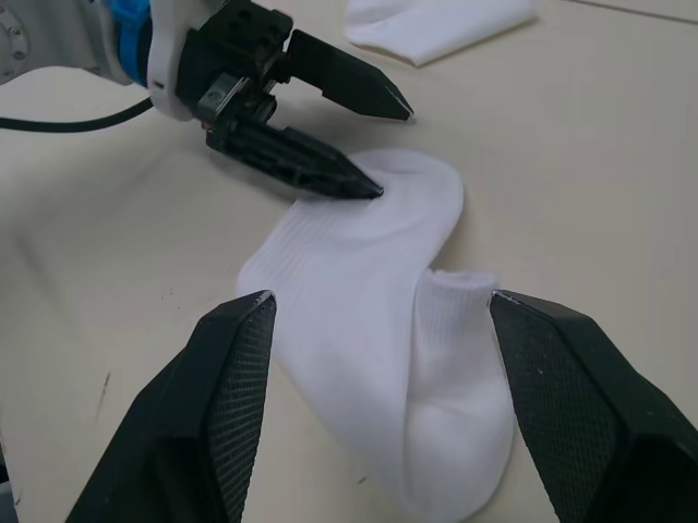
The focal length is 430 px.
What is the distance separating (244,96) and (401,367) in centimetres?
13.9

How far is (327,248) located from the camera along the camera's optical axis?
0.648 ft

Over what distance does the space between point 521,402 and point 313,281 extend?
0.376 feet

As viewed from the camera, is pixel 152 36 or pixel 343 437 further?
pixel 152 36

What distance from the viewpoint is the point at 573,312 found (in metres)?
0.08

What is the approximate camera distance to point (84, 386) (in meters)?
0.18

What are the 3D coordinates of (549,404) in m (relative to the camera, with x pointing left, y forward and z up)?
(-0.035, 0.074, -0.026)

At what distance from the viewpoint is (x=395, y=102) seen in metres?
0.23

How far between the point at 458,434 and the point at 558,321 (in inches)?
2.74

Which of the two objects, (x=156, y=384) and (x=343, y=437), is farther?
(x=343, y=437)

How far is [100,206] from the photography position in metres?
0.25

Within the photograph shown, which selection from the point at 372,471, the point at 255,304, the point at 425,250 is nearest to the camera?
the point at 255,304

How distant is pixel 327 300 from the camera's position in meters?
0.18

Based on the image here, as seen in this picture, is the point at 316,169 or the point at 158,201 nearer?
the point at 316,169

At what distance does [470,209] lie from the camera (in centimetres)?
19.3

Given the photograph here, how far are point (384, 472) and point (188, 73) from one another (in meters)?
0.18

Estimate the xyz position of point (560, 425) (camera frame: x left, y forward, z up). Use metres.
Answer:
(-0.035, 0.070, -0.028)

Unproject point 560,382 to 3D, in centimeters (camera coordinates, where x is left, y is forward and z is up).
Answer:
(-3.5, 7.1, -2.1)

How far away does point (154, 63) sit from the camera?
19.0 cm

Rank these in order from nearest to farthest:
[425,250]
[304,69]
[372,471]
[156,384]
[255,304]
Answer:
[156,384] → [255,304] → [372,471] → [425,250] → [304,69]

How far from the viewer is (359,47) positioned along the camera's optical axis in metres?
0.30

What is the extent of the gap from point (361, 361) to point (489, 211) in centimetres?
9.2

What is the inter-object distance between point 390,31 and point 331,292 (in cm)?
21.3
